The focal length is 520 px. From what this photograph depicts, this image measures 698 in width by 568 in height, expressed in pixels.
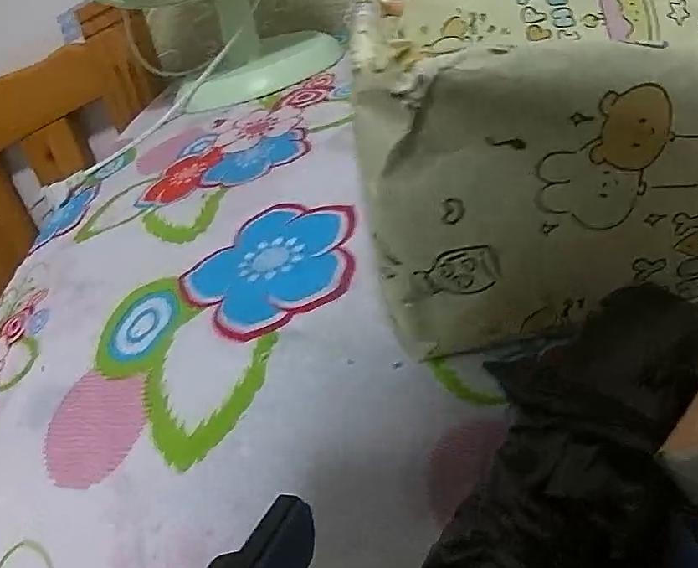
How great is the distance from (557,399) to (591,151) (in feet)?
0.202

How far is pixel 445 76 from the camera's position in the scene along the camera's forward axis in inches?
4.05

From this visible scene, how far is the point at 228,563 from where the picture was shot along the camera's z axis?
0.271 feet

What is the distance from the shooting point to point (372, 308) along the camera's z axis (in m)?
0.193

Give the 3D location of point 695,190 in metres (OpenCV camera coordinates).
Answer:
(0.094, -0.030, 0.119)

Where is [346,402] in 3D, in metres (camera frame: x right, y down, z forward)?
(-0.001, 0.038, 0.163)

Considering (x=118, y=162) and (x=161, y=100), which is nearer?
(x=118, y=162)

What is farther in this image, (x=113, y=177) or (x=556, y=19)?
(x=113, y=177)

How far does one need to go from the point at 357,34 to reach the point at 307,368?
0.360ft

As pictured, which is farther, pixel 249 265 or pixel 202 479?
pixel 249 265

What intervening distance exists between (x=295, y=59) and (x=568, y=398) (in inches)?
16.68

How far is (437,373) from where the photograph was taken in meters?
0.163

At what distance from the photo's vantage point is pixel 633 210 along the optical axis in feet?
0.414

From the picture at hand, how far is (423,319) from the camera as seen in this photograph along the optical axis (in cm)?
15.7

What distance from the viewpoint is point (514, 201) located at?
12.6 cm

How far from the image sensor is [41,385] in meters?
0.214

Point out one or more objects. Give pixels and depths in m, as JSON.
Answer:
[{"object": "floral worktop", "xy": [141, 449], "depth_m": 0.171}]

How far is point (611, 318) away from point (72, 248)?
1.046 feet
